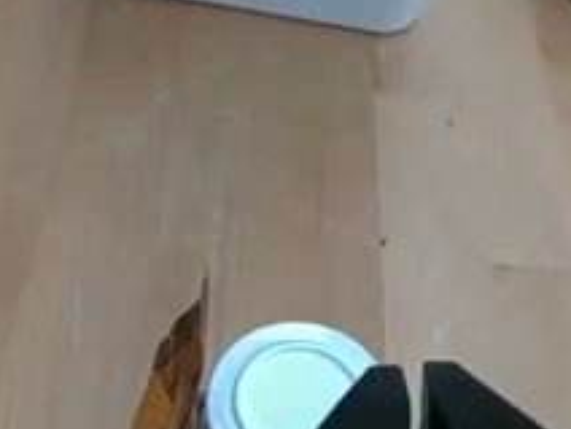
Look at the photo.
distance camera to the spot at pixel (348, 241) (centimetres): 36.9
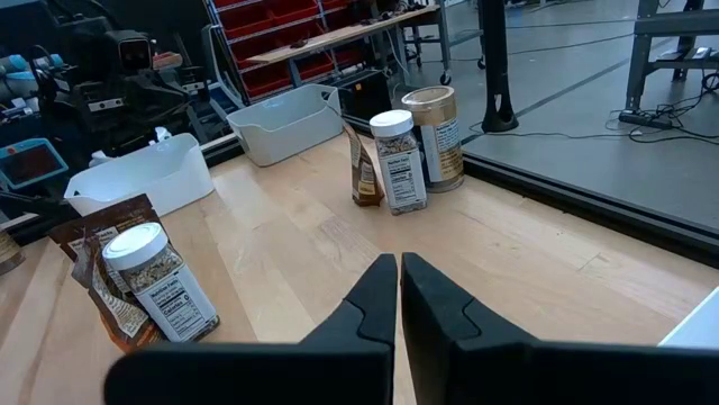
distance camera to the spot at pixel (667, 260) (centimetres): 27.1
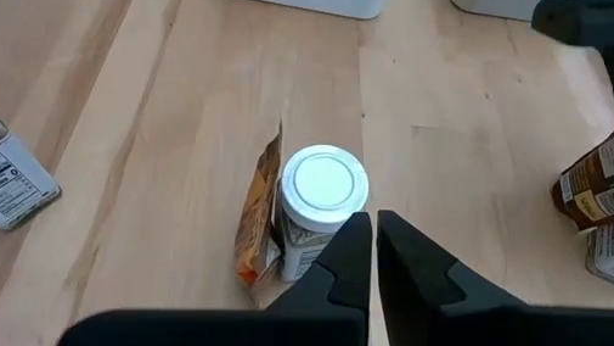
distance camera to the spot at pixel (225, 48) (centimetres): 38.4
